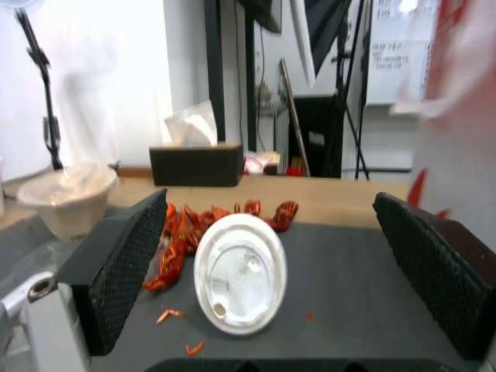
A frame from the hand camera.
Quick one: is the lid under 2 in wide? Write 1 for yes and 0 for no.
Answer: 0
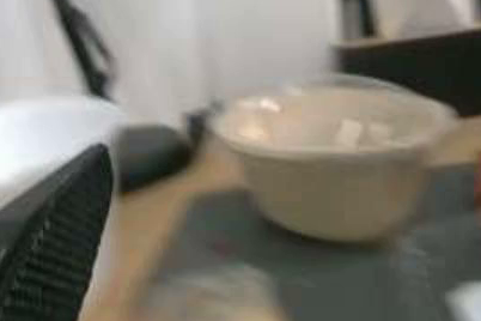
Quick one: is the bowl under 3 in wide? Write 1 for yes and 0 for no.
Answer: 0
